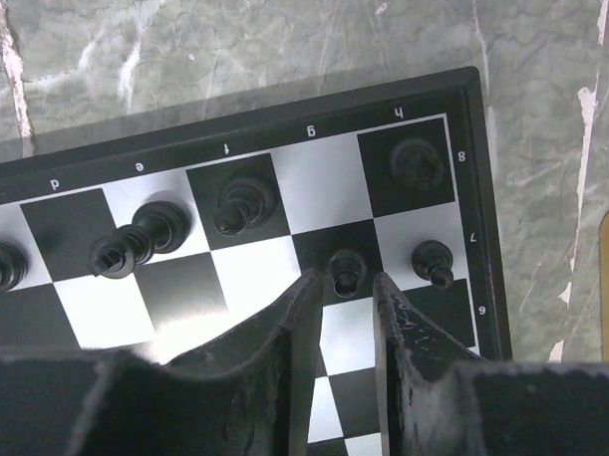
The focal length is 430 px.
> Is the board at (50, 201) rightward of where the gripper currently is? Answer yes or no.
no
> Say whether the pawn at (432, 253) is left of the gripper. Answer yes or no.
no
